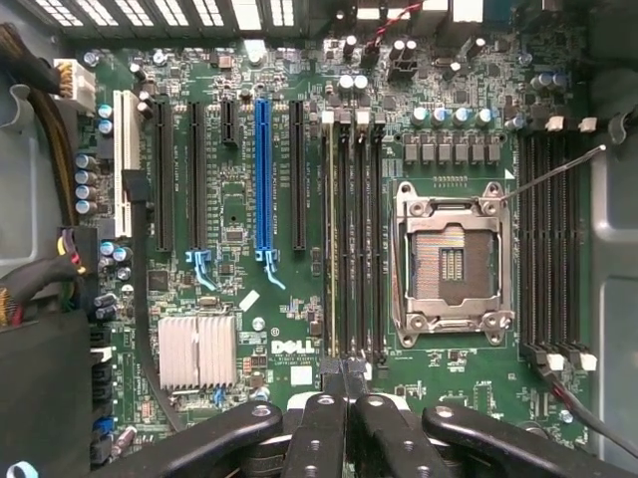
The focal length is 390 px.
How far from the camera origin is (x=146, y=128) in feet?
0.788

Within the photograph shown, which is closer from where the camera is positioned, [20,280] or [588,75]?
[20,280]

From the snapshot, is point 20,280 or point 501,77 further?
point 501,77

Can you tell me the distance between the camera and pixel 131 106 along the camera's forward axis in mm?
227

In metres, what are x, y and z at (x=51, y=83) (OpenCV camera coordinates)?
(-0.132, -0.080, 0.192)

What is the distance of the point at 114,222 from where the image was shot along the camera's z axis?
0.780 ft

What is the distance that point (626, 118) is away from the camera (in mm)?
224

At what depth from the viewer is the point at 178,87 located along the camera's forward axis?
0.792 feet

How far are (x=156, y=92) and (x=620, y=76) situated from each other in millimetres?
277

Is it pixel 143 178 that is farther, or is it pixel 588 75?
pixel 588 75

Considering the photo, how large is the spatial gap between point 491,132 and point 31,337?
27.3cm

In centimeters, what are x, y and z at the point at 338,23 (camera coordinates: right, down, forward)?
(1.3, -13.5, 23.9)

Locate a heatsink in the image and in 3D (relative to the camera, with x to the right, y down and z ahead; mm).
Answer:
(195, 352), at (-73, 65, 235)

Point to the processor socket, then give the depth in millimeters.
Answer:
(454, 259), 245 millimeters

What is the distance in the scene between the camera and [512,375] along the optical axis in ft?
0.816

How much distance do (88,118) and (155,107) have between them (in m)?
0.046

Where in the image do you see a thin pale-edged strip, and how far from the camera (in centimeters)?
[333, 239], 23.9 centimeters

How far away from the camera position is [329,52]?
24.3 cm

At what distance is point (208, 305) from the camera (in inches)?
9.56

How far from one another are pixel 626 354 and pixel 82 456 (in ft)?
1.017
